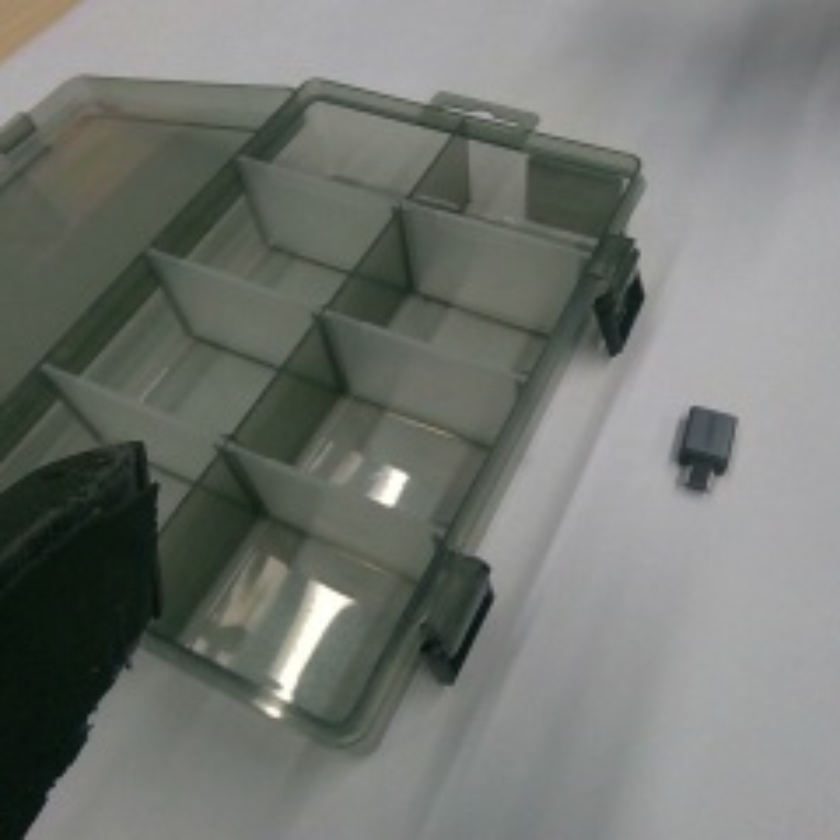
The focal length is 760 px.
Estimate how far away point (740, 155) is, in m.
0.309
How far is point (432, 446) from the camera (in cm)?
23.8
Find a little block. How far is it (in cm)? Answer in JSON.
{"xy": [708, 442], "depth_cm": 22.7}
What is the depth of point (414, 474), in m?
0.234
